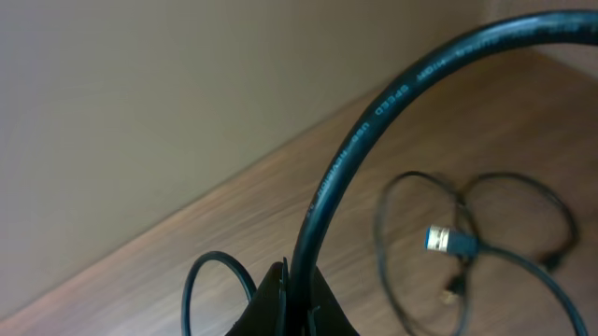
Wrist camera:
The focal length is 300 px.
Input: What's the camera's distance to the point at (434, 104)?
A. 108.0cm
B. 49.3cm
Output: B. 49.3cm
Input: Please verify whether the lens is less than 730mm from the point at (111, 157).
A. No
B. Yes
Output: B. Yes
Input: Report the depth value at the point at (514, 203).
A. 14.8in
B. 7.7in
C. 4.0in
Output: A. 14.8in
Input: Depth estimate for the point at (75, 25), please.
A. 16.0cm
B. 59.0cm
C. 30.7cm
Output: C. 30.7cm
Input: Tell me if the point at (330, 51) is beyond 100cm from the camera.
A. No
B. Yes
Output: A. No
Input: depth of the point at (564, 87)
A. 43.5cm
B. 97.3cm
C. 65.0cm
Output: A. 43.5cm
